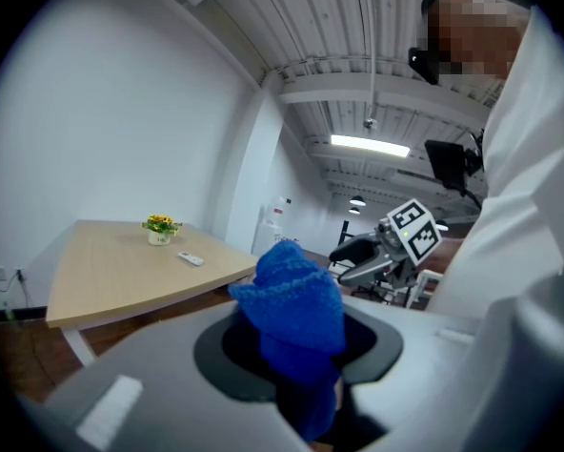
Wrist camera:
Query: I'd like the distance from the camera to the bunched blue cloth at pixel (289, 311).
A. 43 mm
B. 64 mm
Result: B.
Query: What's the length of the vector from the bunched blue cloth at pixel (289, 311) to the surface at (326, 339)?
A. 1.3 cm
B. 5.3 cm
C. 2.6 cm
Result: C.
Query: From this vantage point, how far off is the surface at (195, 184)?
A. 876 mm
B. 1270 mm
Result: B.
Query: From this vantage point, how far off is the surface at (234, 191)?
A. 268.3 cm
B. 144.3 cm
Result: B.
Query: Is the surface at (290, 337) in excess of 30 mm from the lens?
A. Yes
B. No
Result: A.
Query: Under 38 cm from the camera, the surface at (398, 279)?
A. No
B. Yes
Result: B.
